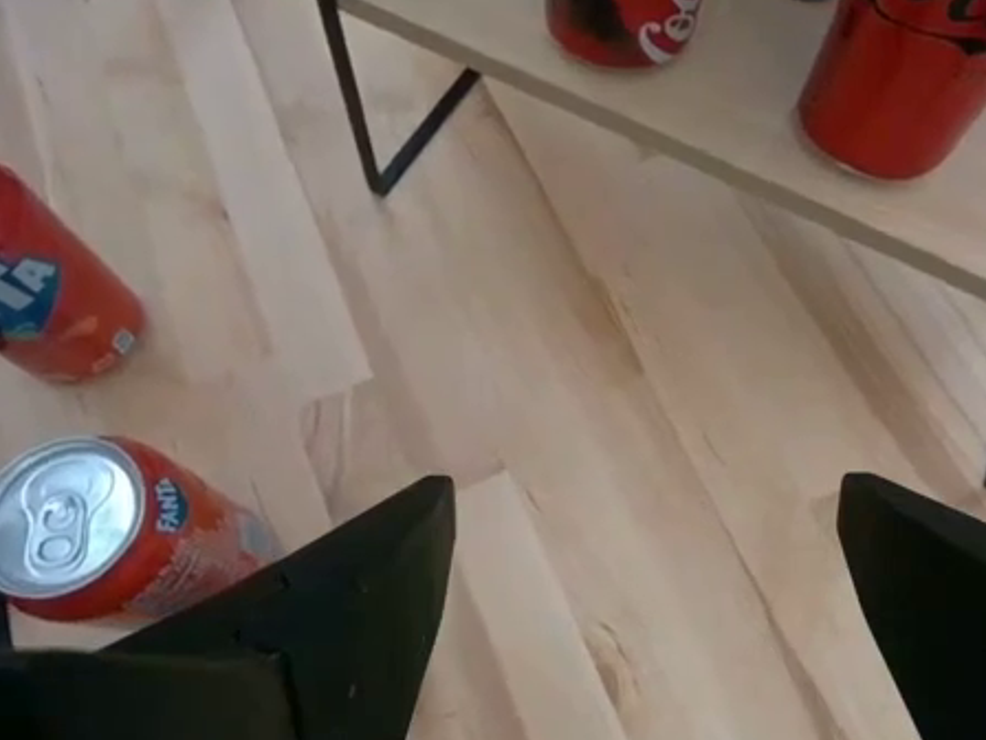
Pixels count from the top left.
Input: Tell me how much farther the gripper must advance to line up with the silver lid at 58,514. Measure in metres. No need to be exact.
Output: 0.11m ahead.
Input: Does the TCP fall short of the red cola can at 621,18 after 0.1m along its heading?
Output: Yes
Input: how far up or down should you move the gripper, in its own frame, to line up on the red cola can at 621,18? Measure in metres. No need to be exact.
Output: It's 0.09m up in the gripper's frame.
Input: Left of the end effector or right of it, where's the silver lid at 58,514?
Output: left
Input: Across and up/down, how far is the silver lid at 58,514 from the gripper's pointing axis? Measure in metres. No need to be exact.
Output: Shift 0.19m left and 0.07m down.
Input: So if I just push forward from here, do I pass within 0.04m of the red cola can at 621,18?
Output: No
